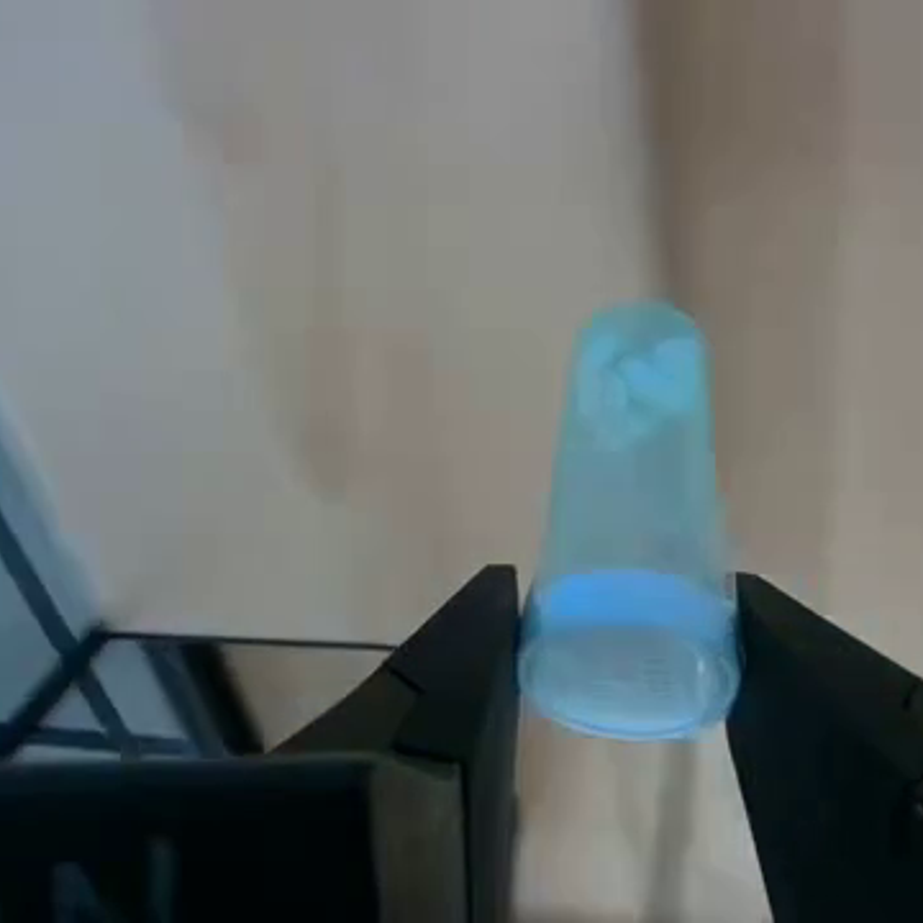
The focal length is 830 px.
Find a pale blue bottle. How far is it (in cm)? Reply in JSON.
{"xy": [629, 657], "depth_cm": 8.5}
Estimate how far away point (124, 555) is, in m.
0.251
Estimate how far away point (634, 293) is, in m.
0.178
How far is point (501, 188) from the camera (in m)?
0.171
